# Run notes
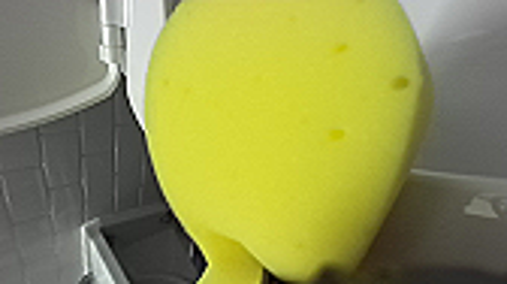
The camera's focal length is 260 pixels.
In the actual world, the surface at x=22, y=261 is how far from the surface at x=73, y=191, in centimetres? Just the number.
23.8
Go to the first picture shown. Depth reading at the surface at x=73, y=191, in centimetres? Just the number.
71.1
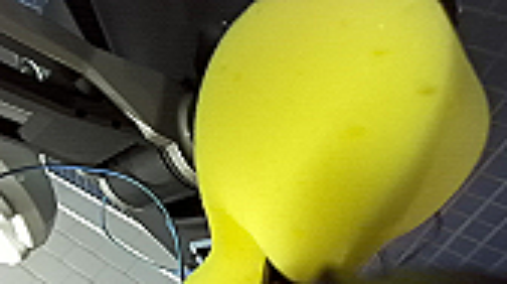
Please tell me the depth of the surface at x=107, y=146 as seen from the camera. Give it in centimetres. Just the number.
27.1
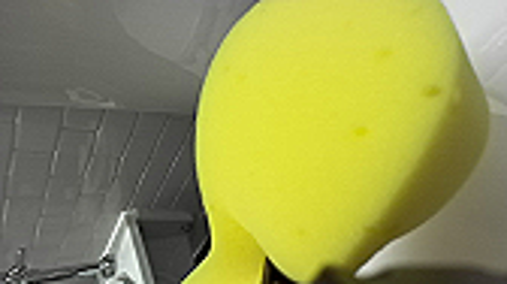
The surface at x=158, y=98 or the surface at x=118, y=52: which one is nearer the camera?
surface at x=118, y=52
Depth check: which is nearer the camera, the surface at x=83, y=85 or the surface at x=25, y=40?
surface at x=25, y=40
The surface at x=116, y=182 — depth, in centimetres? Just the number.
81.3
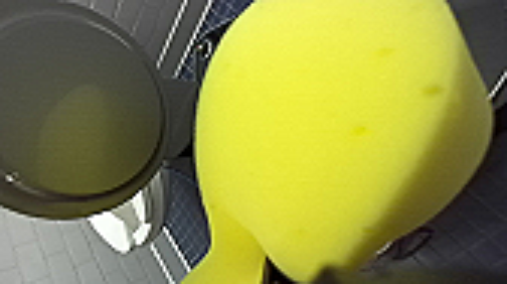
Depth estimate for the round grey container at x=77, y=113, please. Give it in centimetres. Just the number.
16.5
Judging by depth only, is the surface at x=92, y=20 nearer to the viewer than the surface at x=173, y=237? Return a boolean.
True
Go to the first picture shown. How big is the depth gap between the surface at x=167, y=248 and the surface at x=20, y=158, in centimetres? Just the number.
36.2
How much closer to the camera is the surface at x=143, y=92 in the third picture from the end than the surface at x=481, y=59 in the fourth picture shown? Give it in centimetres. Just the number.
11.1
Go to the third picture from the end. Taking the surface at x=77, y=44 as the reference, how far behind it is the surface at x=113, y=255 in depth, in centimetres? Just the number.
80.2
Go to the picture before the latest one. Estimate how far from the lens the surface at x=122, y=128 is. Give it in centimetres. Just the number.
70.5
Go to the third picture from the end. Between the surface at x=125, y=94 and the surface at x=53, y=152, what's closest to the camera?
surface at x=125, y=94
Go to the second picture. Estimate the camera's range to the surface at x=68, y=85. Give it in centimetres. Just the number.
23.7
